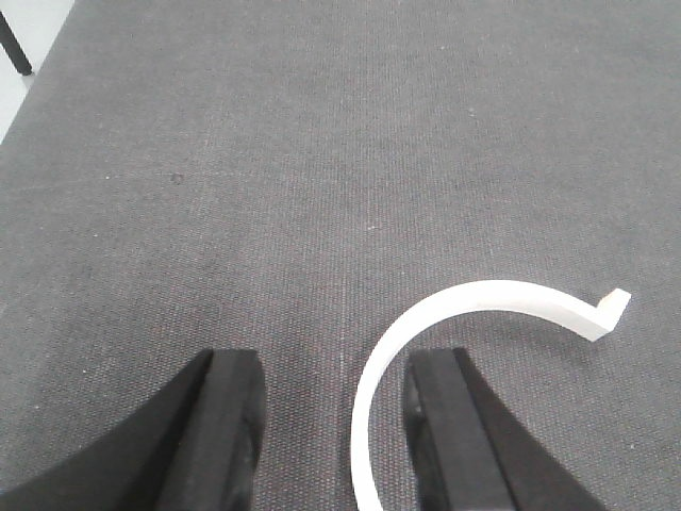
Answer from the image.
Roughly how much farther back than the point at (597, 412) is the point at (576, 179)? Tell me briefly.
Approximately 84 mm.
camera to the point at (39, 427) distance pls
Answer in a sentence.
Its depth is about 262 mm.
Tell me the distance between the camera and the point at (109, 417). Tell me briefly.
265 mm or so.
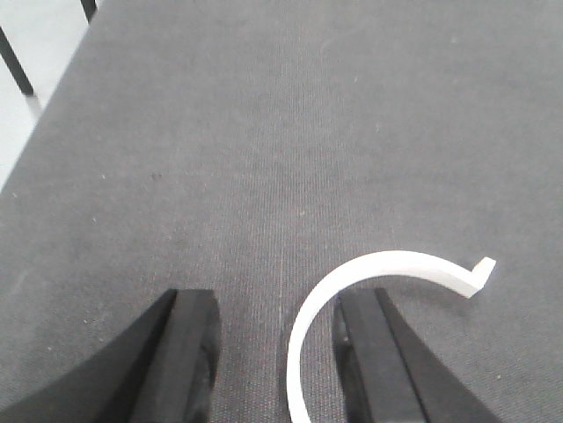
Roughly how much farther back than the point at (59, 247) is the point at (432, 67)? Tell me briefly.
Approximately 141 mm.
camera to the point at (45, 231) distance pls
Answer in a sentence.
Its depth is about 350 mm.
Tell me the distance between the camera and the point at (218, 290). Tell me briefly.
319 mm or so.
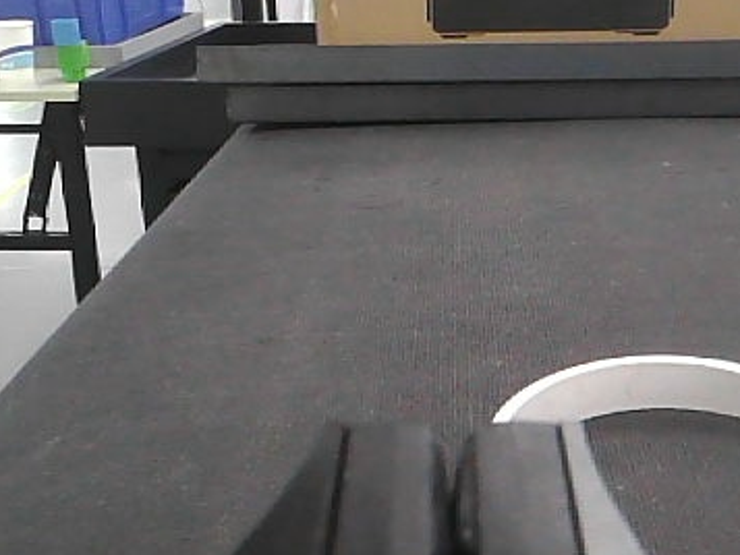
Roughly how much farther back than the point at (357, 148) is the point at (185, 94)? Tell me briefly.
Approximately 547 mm.
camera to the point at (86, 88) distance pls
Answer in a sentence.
Its depth is about 1538 mm.
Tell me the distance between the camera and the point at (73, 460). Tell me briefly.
468 mm or so.
